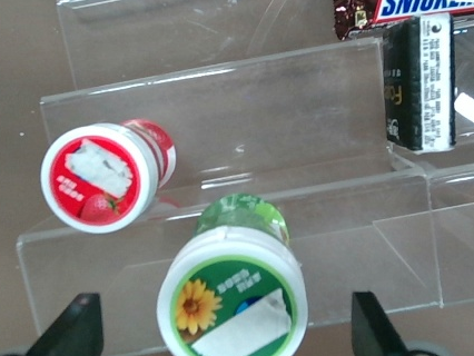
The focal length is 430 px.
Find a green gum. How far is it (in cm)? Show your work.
Position in the image: (231, 299)
Endpoints: (177, 254), (304, 332)
Span in pixels = √((304 − 177)² + (332 − 254)²) = 149 px
Physical span ≈ 5.4 cm
Depth = focal length × physical span / span in pixels = 430 × 5.4 / 149 = 15.6 cm
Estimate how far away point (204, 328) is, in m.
0.15
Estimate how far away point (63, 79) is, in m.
0.38
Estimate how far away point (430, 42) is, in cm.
22.9
